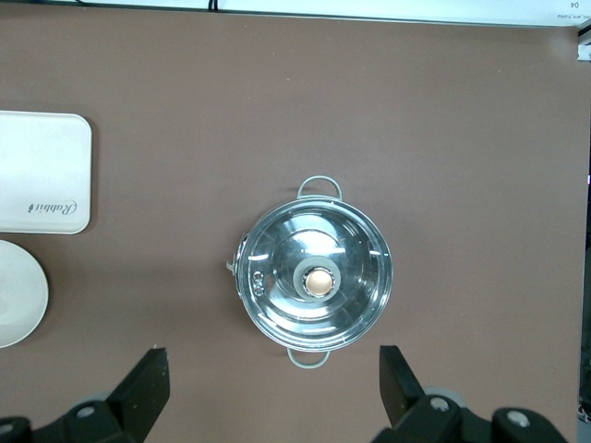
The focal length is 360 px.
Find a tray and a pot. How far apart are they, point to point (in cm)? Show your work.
Tray: pixel (42, 185), depth ≈ 65.0 cm
Pot: pixel (314, 275), depth ≈ 50.7 cm
Gap in the image plane ≈ 51.4 cm
Depth gap = 65.0 - 50.7 = 14.3 cm
Total distance = √(gap in the image plane² + depth gap²) = √(51.4² + 14.3²) = 53.4 cm
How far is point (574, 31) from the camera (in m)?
0.694
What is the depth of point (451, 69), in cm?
68.6
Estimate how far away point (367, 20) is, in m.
0.675
